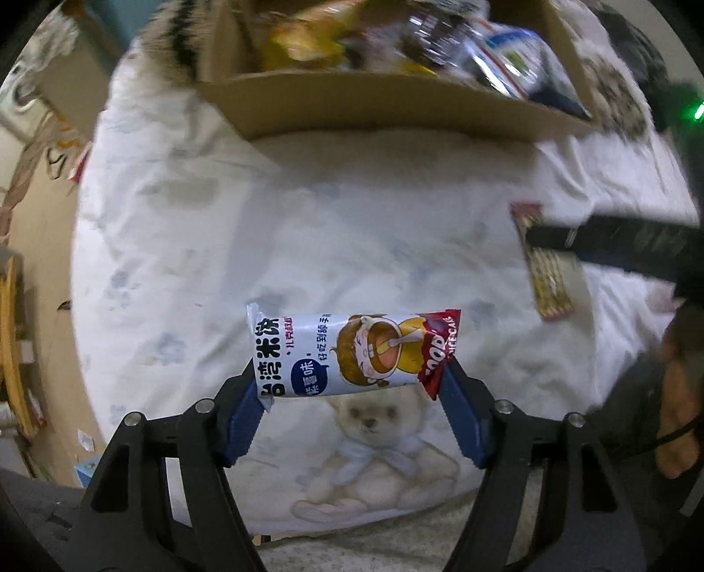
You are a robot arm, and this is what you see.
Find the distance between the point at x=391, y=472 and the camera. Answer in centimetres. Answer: 13 cm
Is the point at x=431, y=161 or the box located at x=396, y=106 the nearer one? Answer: the box located at x=396, y=106
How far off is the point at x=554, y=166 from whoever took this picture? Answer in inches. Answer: 8 in
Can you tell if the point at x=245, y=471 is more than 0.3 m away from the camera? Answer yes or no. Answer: no
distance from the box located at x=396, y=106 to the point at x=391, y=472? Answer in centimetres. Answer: 22 cm
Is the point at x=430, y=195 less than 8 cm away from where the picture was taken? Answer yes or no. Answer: no
